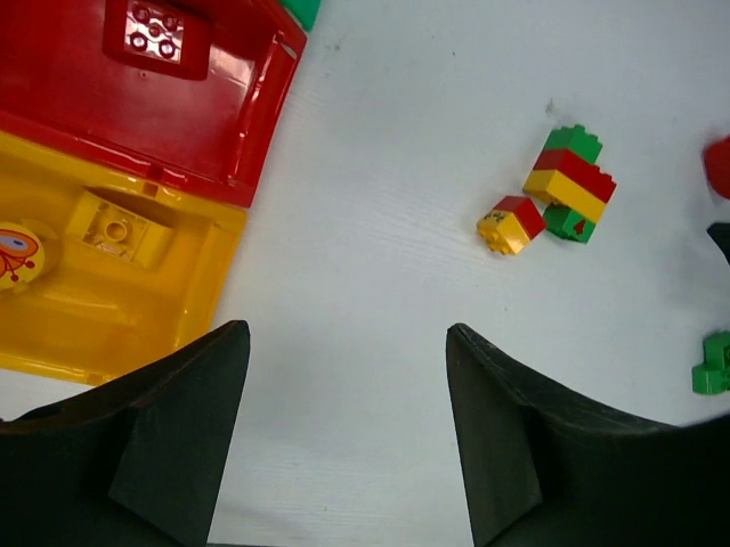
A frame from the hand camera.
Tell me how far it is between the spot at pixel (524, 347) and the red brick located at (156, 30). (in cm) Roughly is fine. 39 cm
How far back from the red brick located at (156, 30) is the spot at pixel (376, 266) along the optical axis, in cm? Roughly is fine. 9 cm
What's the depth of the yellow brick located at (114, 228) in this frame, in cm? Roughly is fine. 29 cm
